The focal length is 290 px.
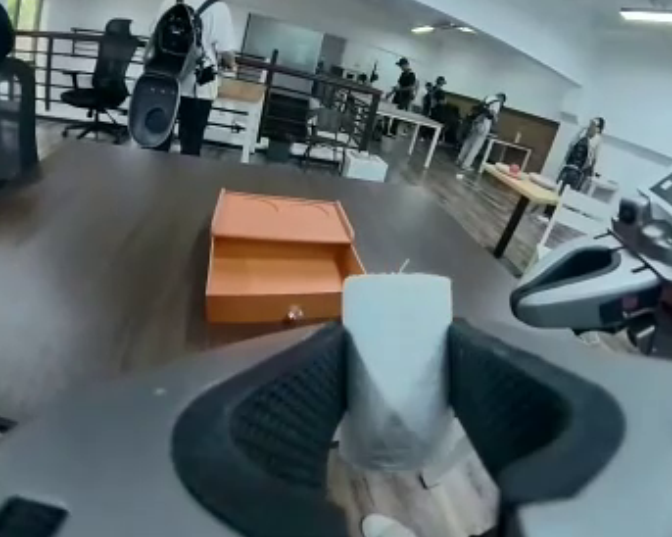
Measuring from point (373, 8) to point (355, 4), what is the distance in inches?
12.48

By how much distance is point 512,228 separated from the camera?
6.601 ft

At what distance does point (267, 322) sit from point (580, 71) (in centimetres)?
567.3

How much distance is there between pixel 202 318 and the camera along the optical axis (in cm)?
43.5

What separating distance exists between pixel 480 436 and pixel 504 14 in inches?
175.98

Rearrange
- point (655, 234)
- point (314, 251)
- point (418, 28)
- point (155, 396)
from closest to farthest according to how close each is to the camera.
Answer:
point (155, 396) < point (655, 234) < point (314, 251) < point (418, 28)

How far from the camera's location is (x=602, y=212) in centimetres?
145.3

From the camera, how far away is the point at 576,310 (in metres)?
0.162

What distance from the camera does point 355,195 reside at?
2.949 ft

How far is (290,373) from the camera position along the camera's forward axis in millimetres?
76

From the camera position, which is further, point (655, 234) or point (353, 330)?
point (655, 234)

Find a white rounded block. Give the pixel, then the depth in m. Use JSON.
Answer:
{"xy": [400, 343], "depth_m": 0.100}

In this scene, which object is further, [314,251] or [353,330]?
[314,251]

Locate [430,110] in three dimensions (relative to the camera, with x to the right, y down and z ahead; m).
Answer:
(1.688, -2.838, 4.676)

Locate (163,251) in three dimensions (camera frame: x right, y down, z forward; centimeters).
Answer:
(-30.8, -1.7, 51.6)

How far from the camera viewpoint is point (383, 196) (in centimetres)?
93.9

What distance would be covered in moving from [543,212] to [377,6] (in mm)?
4428

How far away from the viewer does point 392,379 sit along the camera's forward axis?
10.1cm
